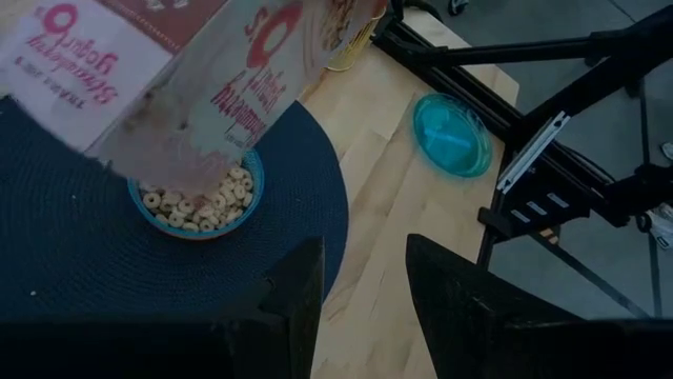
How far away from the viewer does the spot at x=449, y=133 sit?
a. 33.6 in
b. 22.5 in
b
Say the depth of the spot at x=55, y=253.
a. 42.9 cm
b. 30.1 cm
b
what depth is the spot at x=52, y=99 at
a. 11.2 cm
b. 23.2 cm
a
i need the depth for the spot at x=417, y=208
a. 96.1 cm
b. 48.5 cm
b
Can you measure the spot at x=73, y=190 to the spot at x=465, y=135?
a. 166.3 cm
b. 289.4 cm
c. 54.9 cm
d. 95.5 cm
c
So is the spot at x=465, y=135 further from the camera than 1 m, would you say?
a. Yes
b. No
b
